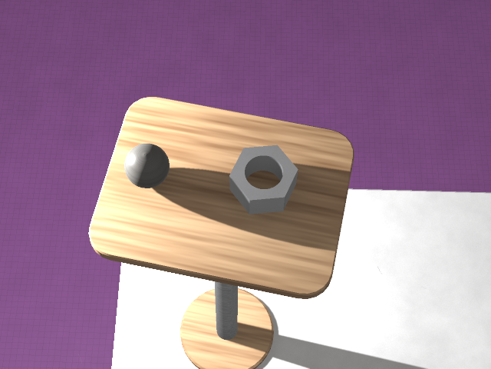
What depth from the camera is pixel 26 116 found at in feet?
6.19

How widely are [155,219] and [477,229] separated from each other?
42.8 centimetres

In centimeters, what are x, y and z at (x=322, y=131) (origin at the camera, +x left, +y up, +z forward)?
(-5.3, 3.7, 64.5)

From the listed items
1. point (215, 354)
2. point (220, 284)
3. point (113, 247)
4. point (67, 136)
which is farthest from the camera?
point (67, 136)

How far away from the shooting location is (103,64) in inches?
76.70

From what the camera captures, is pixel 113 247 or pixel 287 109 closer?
pixel 113 247

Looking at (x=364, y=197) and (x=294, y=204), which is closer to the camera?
(x=294, y=204)

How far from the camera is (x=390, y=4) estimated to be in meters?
2.03

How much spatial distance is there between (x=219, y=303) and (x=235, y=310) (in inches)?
0.94

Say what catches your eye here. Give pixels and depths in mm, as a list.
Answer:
- ball [146,165]: 599 mm

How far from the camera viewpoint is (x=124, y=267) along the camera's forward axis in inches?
35.62

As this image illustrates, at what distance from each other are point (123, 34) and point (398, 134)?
0.61m

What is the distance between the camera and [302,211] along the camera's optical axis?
61.6cm

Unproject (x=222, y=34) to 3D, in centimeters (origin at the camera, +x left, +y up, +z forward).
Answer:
(4.9, 31.7, 198.9)

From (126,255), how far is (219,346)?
11.22 inches

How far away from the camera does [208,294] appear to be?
0.88m

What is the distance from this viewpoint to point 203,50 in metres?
1.97

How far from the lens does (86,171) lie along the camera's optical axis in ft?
6.01
